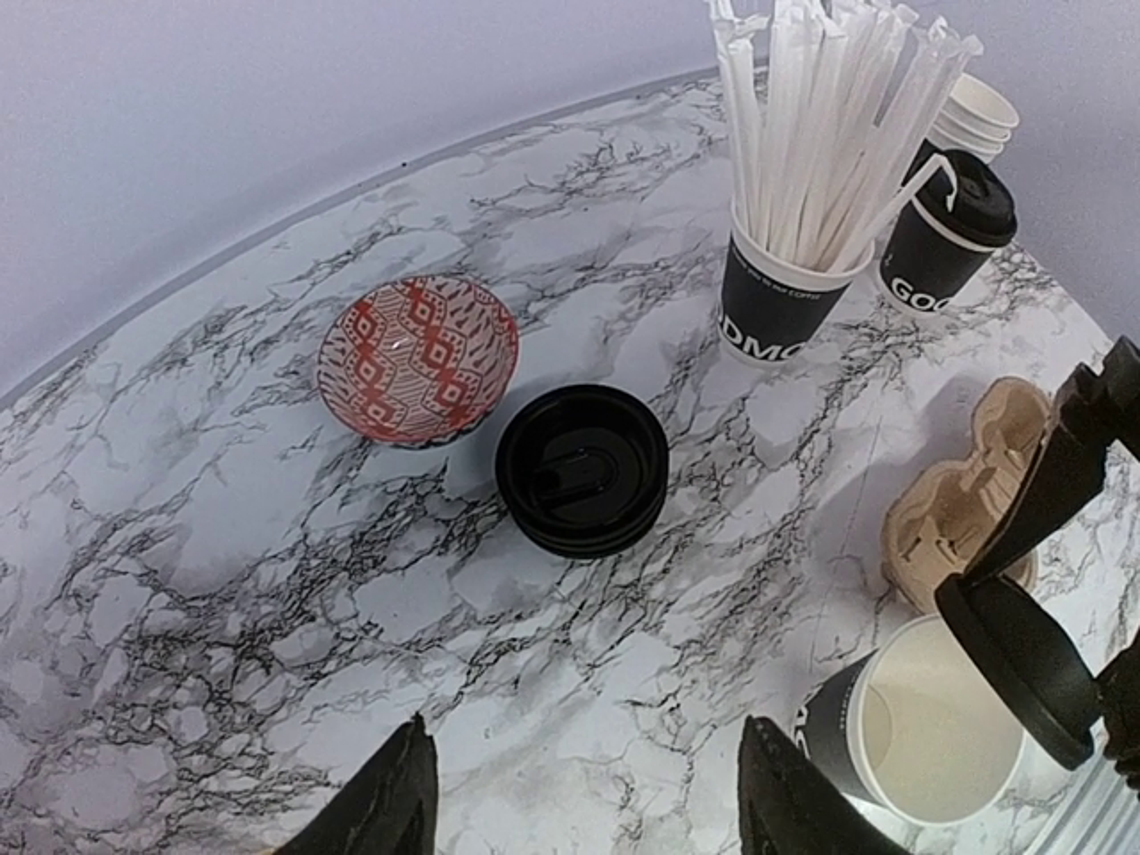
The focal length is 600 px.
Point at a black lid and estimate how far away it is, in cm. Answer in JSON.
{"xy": [583, 453], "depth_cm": 33.0}
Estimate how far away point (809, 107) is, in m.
0.28
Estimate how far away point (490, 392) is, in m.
0.35
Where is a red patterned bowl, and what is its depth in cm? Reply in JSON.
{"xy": [417, 360], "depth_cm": 37.9}
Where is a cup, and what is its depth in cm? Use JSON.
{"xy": [909, 729], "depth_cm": 26.4}
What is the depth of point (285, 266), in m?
0.43
